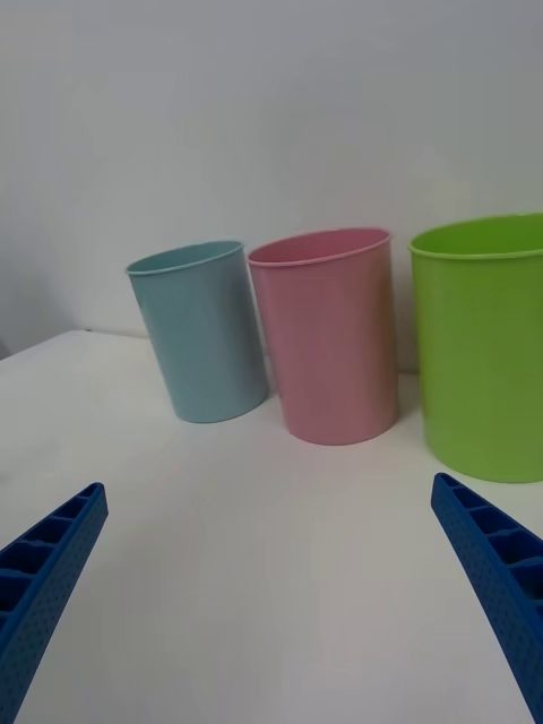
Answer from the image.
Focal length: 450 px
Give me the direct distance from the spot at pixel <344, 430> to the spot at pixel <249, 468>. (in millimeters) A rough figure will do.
~118 mm

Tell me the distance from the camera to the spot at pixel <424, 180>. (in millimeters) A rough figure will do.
~478 mm

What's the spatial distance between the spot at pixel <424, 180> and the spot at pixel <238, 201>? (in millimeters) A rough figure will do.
~271 mm

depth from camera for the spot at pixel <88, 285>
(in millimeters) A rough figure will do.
~982 mm

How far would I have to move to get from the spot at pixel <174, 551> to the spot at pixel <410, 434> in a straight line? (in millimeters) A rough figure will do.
~280 mm

